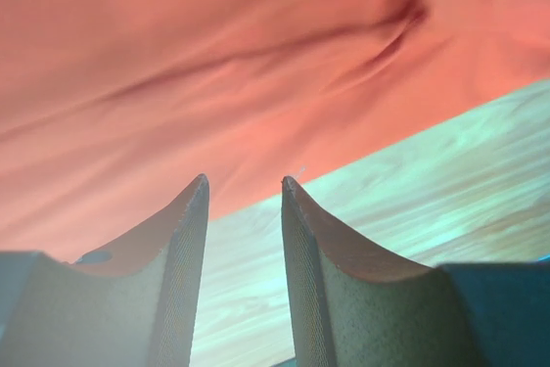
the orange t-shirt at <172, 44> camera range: 8.4 inches
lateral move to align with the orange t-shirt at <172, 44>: left by 1.6 inches
